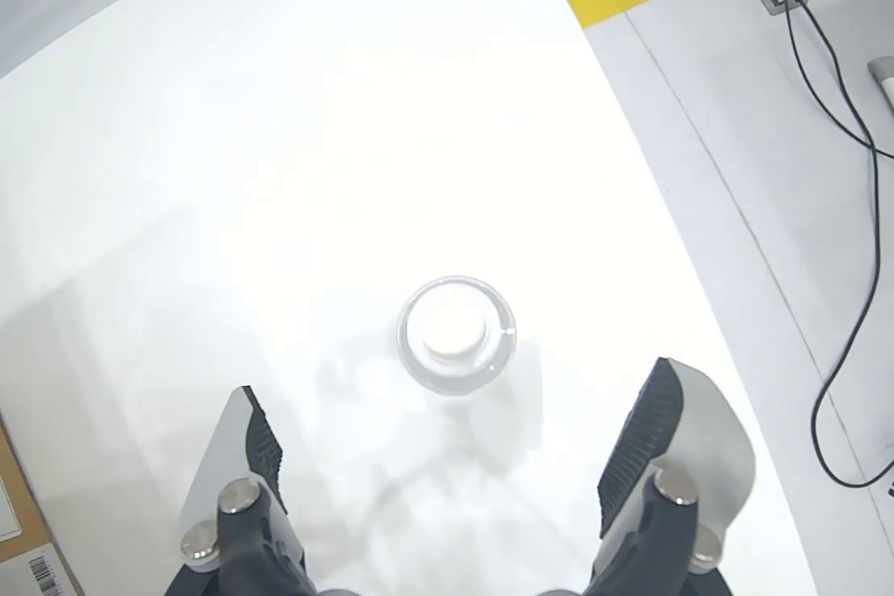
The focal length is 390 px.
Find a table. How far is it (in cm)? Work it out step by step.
Position in the image: (285, 124)
Opposite edges: (57, 534), (684, 249)
Span in the image = sqrt((684 - 57)**2 + (534 - 249)**2) = 689 px
Real span ~ 41.2 cm
Distance from the camera = focal length * real span / span in the image = 390 * 41.2 / 689 = 23.3 cm
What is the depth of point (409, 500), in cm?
22.1
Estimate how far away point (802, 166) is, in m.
0.781
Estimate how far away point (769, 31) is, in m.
0.802
